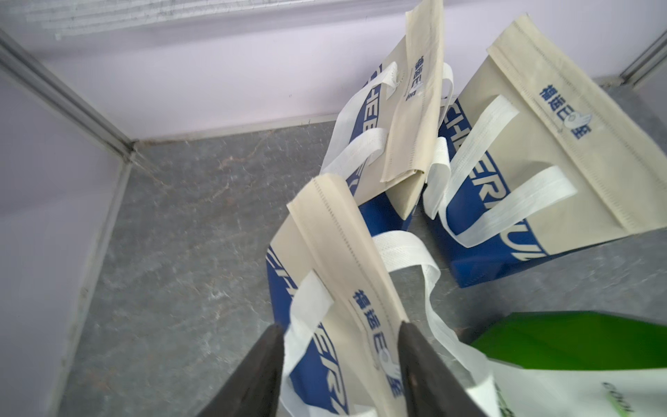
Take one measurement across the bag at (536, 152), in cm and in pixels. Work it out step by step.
True span ≈ 19.4 cm
Endpoints: (500, 35), (567, 253)
Span in pixels = √((567 - 500)² + (253 - 35)²) = 228 px
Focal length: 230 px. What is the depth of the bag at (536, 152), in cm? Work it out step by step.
Depth = focal length · true span / span in pixels = 230 · 19.4 / 228 = 19.6 cm
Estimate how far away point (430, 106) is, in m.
0.175
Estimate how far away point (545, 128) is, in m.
0.206
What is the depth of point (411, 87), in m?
0.211
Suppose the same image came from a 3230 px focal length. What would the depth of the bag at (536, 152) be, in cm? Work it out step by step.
Depth = focal length · true span / span in pixels = 3230 · 19.4 / 228 = 274.8 cm
